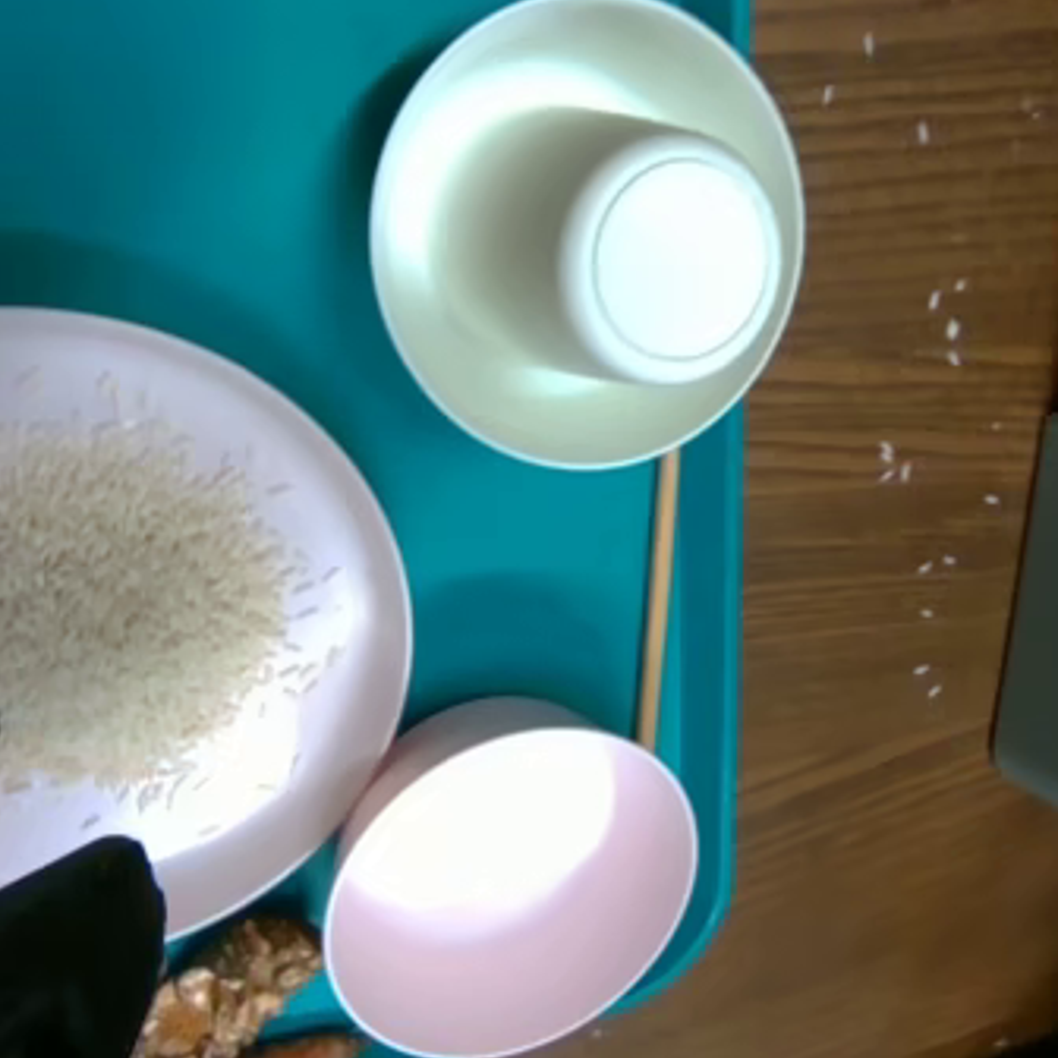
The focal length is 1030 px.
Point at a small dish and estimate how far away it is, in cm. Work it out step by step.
Pixel: (590, 77)
Edge pixels: (373, 229), (801, 229)
Apparent span = 801 - 373 = 428 px
Actual span ≈ 11.6 cm
Distance from the camera = focal length × actual span / apparent span = 1030 × 11.6 / 428 = 27.9 cm
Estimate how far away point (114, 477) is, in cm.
27.1
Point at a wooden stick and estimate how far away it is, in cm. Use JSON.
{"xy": [659, 577], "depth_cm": 35.2}
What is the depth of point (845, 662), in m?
0.41
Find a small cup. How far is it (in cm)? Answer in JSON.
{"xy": [609, 240], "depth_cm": 22.1}
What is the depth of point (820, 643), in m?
0.40
